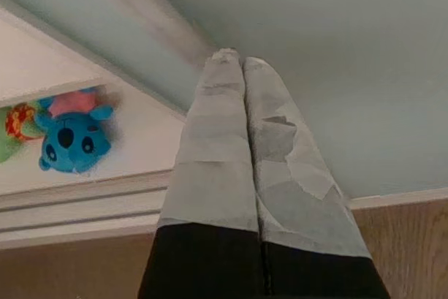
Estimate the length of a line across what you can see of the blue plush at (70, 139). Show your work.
Real size ≈ 11.8 cm
Endpoints: (43, 141), (107, 138)
Apparent size = √((107 − 43)² + (141 − 138)²) = 64 px
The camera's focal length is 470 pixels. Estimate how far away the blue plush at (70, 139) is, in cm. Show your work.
Depth = focal length × real size / apparent size = 470 × 11.8 / 64 = 86.7 cm
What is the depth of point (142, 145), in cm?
91.9
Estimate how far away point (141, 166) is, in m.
0.91
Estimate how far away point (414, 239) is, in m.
0.79
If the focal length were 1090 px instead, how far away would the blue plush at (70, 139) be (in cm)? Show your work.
Depth = focal length × real size / apparent size = 1090 × 11.8 / 64 = 201.0 cm
